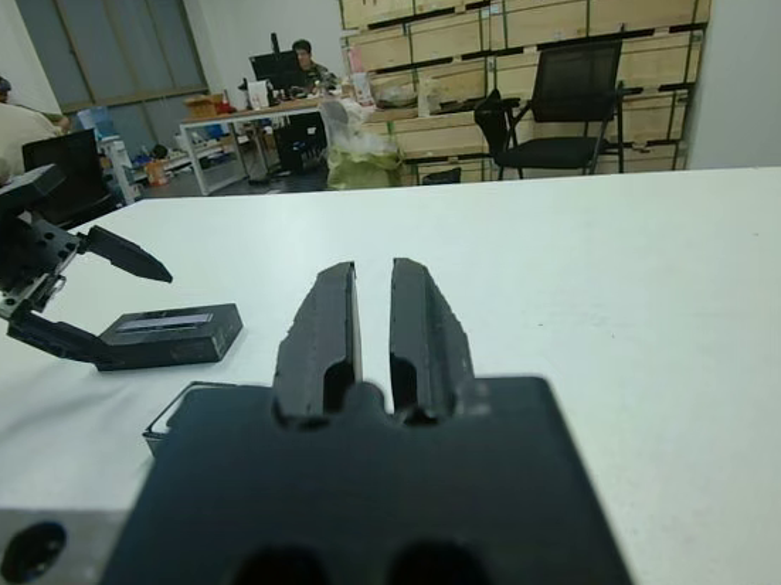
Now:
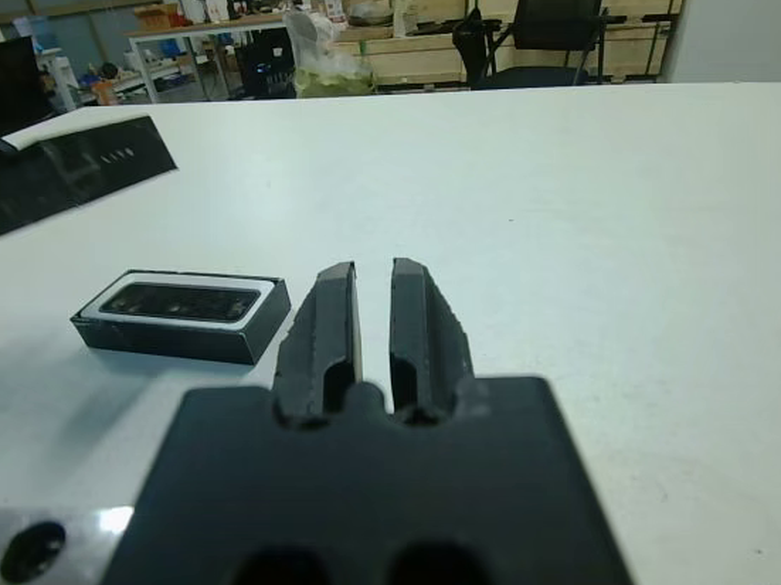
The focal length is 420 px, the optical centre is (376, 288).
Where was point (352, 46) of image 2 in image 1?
[380, 126]
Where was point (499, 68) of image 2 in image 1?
[520, 141]
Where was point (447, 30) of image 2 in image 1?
[468, 108]
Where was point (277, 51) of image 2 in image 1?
[310, 130]
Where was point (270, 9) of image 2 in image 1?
[305, 95]
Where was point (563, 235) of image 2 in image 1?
[584, 338]
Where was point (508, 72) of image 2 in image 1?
[528, 145]
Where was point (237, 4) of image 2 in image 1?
[276, 92]
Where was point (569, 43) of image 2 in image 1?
[587, 115]
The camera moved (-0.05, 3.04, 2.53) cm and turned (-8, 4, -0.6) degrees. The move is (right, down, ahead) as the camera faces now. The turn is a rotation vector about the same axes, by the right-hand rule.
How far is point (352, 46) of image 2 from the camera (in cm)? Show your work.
In image 1: (380, 126)
Lens distortion: small
Corrected for the turn = (380, 126) rotated by (8, -4, 0.6) degrees = (352, 54)
Parallax in y = 54 - 46 = 8 px, too small to triangulate
Depth ≈ 245.1 cm
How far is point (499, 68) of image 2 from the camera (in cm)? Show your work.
In image 1: (520, 141)
Lens distortion: small
Corrected for the turn = (520, 141) rotated by (8, -4, 0.6) degrees = (497, 77)
Parallax in y = 77 - 68 = 9 px, too small to triangulate
Depth ≈ 229.6 cm
